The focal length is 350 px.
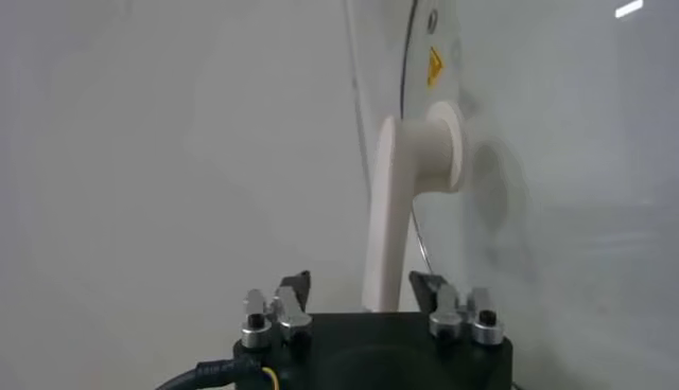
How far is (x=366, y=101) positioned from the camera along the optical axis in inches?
19.13

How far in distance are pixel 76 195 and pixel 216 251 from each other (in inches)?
8.18

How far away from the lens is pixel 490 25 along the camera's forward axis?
194 mm

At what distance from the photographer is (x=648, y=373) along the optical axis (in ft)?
0.439

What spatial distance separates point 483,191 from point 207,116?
1.408ft

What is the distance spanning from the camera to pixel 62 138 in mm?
483

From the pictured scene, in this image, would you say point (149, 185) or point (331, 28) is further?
point (331, 28)

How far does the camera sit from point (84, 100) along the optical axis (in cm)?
48.8

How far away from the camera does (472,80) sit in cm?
21.8

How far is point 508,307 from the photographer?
0.701ft

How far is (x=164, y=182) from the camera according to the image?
0.506m

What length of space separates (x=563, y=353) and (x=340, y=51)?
0.497m

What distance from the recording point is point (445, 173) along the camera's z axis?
19.2 cm

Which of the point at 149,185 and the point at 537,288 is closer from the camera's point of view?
the point at 537,288

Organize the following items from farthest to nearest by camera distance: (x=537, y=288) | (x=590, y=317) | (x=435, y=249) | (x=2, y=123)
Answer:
(x=2, y=123), (x=435, y=249), (x=537, y=288), (x=590, y=317)

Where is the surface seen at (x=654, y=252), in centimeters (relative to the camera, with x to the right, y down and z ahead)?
(11.3, 2.0, 12.5)

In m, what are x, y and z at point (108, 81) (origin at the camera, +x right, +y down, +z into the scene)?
(-0.335, -0.167, 0.493)

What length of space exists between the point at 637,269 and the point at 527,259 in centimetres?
6.0

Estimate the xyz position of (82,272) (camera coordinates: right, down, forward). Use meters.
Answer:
(-0.369, 0.105, 0.488)

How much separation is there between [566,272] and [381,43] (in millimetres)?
315

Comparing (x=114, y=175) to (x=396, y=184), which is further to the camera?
(x=114, y=175)

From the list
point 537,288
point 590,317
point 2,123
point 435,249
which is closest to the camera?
point 590,317

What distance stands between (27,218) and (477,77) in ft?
1.938
